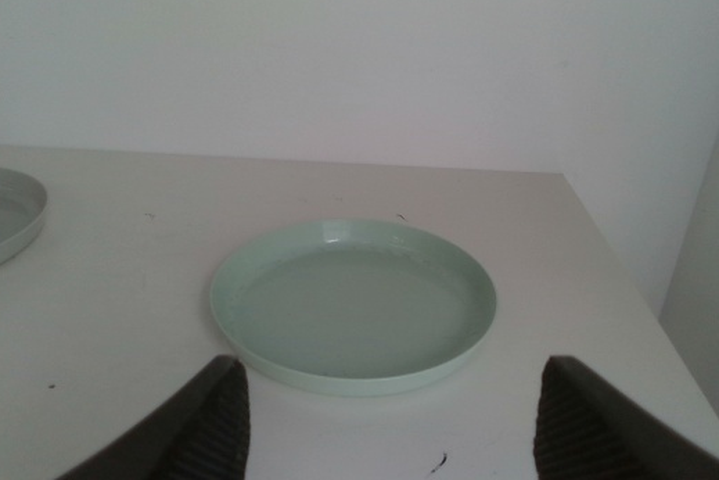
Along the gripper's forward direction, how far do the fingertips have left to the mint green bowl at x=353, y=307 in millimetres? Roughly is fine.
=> ~278 mm.
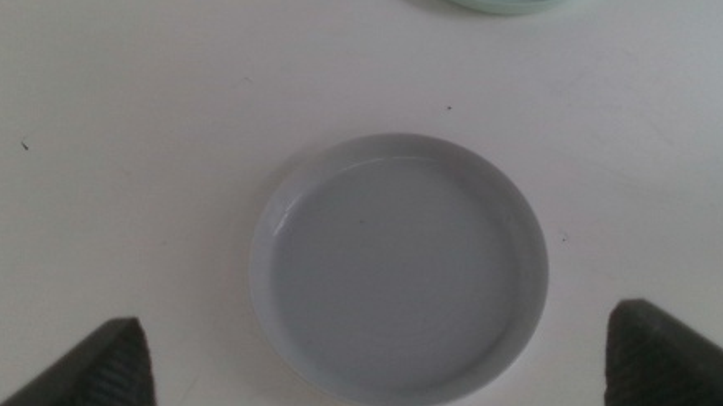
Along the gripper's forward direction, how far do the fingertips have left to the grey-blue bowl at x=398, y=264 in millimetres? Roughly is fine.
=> ~338 mm.
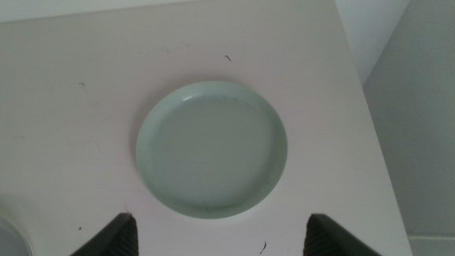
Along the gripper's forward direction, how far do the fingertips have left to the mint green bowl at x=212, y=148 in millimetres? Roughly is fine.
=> ~330 mm.
